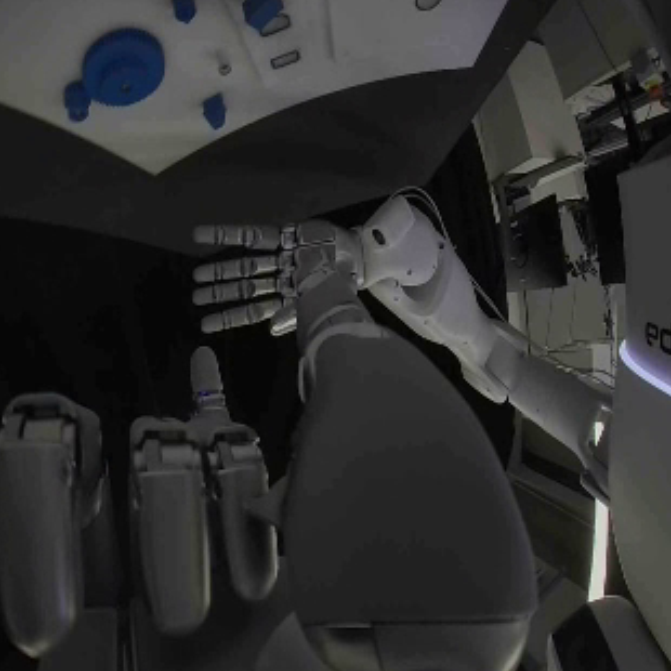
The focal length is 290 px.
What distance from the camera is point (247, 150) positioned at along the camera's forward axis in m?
0.343

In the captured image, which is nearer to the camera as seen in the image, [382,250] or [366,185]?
[382,250]

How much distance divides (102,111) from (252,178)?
0.256 meters

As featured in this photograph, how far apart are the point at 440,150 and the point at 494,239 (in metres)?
1.074

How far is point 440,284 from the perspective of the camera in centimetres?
41.6

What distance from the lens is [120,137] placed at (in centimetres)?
21.1

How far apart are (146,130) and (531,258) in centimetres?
158.4

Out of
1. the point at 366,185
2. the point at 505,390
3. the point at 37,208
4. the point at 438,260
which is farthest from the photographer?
the point at 366,185

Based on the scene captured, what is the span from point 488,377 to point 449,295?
17.0cm

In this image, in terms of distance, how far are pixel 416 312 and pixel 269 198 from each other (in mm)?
302

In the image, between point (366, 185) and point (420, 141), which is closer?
point (420, 141)

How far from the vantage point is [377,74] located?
0.880 ft

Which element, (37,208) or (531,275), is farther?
(531,275)

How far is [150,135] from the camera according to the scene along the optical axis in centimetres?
23.3

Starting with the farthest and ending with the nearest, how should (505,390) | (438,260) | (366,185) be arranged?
(366,185) → (505,390) → (438,260)

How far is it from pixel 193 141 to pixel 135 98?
119 mm

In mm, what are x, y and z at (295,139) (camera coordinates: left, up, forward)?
(45, 208, 355)

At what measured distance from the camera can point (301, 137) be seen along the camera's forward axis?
1.168ft

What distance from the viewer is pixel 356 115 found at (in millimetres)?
341

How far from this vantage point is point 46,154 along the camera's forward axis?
166mm

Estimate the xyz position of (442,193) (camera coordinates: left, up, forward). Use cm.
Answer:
(-53.7, 56.2, 136.4)

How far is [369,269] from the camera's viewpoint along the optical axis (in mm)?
372

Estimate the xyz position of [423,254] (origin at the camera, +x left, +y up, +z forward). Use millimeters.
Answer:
(-117, 87, 379)
